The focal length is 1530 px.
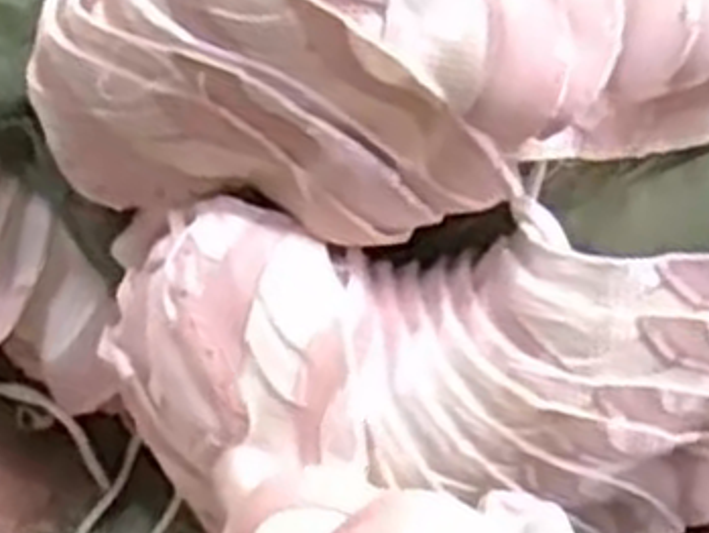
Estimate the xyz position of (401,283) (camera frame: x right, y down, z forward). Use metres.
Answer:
(0.024, 0.009, 0.791)

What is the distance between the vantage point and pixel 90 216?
0.845 metres

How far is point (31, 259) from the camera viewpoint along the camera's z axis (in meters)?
0.875

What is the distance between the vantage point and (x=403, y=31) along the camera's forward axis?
71.0 centimetres

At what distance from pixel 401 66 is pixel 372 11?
3.0 centimetres

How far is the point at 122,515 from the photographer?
0.906m

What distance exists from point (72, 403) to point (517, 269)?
0.944 feet

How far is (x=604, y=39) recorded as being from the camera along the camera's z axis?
694 mm

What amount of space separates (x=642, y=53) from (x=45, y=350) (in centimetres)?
37.5

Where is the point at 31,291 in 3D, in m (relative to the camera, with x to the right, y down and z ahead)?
(-0.183, 0.014, 0.870)

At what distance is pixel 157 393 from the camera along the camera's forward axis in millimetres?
764

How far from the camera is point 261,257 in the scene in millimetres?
749

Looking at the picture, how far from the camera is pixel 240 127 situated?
0.751m

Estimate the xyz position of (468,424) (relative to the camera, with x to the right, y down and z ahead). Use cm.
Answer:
(5.6, 7.7, 74.5)

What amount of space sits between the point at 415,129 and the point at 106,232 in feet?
0.673

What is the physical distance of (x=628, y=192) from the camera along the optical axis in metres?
0.798

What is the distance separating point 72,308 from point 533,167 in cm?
27.2
